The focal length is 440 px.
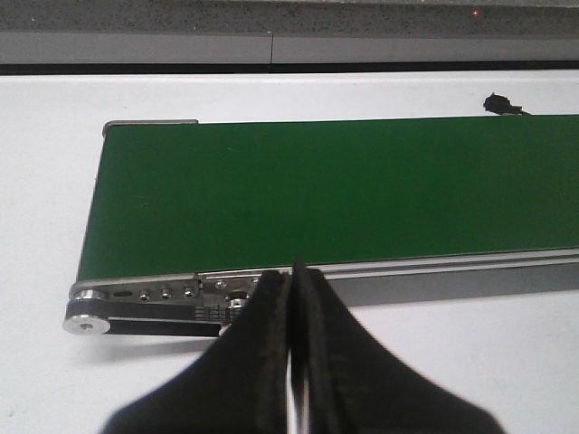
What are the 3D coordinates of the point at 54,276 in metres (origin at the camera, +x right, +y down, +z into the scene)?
(-0.190, 0.064, 0.362)

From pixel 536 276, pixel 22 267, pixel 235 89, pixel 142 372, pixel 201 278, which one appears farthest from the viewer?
pixel 235 89

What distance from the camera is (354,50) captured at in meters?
0.556

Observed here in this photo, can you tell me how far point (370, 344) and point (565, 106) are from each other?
60.3cm

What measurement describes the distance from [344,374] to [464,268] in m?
0.291

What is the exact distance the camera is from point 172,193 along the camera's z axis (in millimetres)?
339

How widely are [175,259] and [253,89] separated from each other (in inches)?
11.53

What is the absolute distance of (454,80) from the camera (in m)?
0.579

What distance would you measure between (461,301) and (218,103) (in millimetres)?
331

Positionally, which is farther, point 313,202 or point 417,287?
point 417,287

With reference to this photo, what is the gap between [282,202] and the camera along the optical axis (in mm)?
342

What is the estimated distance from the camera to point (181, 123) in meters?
0.388

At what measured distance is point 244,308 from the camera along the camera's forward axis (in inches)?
3.78

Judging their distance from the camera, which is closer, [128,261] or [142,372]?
[128,261]

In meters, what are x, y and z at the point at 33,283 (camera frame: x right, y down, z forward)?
(-0.204, 0.069, 0.356)

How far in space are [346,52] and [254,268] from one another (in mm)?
357

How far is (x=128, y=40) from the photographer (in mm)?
506

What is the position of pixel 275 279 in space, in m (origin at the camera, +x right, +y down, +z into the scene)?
(-0.004, 0.021, 0.115)

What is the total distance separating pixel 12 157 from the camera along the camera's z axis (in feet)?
1.430

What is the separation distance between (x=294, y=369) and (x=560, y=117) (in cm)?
42.6

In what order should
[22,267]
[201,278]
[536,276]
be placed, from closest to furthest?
[201,278]
[22,267]
[536,276]

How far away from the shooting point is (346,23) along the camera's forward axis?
518 mm

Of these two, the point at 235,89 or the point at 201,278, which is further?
the point at 235,89
